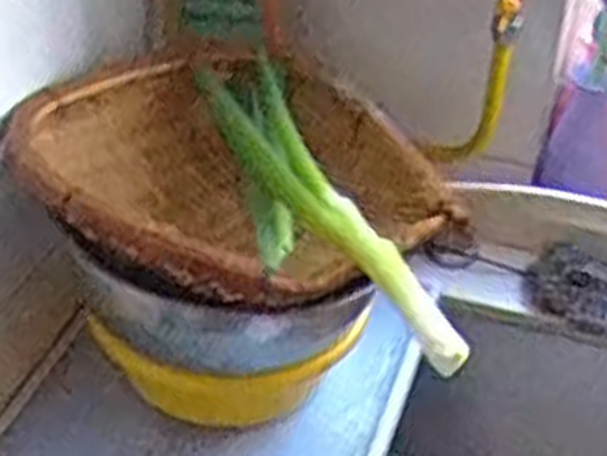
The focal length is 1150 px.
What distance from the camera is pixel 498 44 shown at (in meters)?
0.899

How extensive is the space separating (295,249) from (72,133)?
183 mm

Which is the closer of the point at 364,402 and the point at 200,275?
the point at 200,275

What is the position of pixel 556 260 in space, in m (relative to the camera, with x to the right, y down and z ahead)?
(0.216, 0.027, 0.975)

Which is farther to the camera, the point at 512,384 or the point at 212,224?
the point at 512,384

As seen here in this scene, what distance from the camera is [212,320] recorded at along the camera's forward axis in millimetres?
748

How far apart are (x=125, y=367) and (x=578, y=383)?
0.412 m

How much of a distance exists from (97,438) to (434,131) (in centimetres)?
39.2

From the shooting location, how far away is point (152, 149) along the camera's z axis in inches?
33.90

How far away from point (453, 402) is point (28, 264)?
431mm

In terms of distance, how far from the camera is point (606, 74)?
0.966 meters

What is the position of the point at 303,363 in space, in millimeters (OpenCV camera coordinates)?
(0, 92, 786)

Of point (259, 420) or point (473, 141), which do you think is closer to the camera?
point (259, 420)

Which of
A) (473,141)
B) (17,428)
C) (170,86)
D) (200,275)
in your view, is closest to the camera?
(200,275)

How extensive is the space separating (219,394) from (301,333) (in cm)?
7.8

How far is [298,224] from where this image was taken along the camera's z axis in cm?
79.3

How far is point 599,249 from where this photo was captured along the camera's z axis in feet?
3.362

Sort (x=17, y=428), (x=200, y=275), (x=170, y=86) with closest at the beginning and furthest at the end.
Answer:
(x=200, y=275), (x=17, y=428), (x=170, y=86)

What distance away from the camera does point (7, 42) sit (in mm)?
757

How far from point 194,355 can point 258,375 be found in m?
0.046

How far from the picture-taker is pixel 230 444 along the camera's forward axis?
822 millimetres

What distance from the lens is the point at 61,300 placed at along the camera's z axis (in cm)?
80.9

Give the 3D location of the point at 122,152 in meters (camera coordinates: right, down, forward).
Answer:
(-0.134, -0.056, 0.853)
